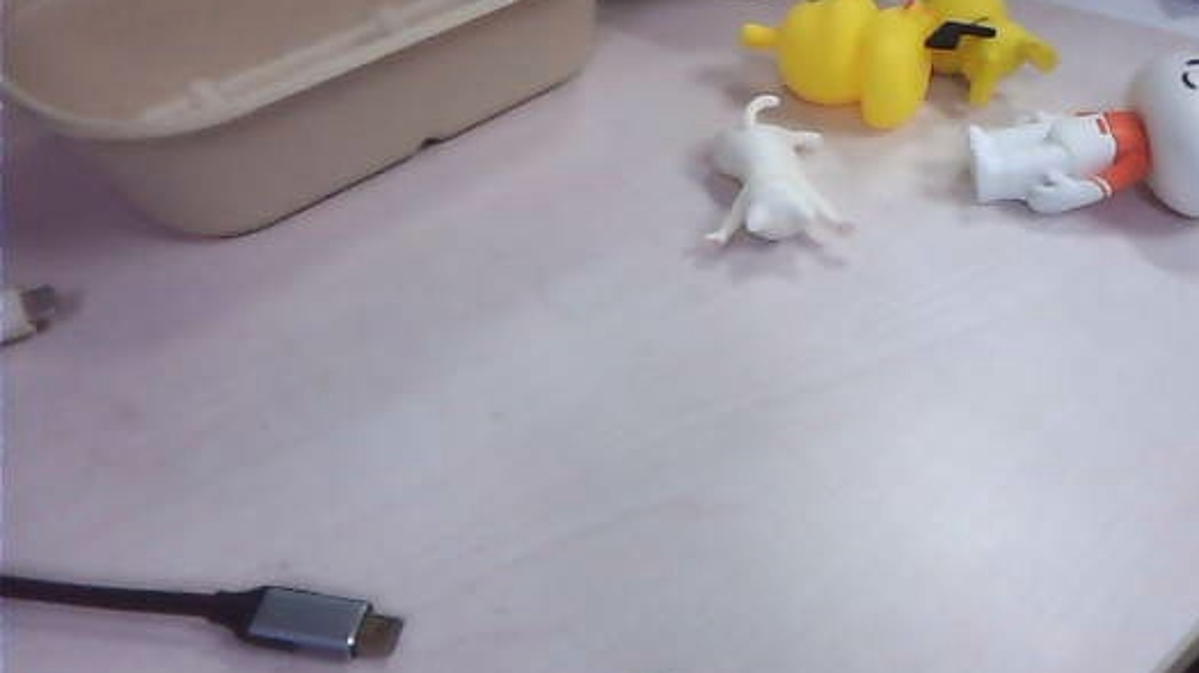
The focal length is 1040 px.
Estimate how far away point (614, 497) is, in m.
0.232
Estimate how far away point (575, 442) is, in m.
0.243
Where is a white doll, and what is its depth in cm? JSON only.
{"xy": [774, 204], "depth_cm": 30.1}
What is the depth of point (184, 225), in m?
0.288
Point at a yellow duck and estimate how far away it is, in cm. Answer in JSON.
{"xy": [847, 49], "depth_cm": 32.9}
